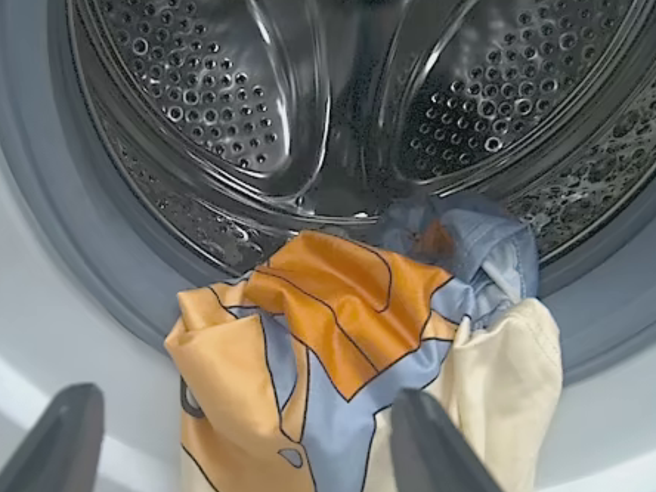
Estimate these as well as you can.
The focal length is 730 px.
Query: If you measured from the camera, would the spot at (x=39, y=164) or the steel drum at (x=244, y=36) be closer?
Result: The spot at (x=39, y=164), by the look of it.
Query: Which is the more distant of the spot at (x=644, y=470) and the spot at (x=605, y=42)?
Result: That's the spot at (x=605, y=42).
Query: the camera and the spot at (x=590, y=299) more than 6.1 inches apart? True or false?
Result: true
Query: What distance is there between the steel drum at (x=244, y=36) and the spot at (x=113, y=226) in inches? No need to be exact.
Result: 13 inches
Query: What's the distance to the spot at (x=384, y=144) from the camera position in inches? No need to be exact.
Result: Roughly 27 inches from the viewpoint.
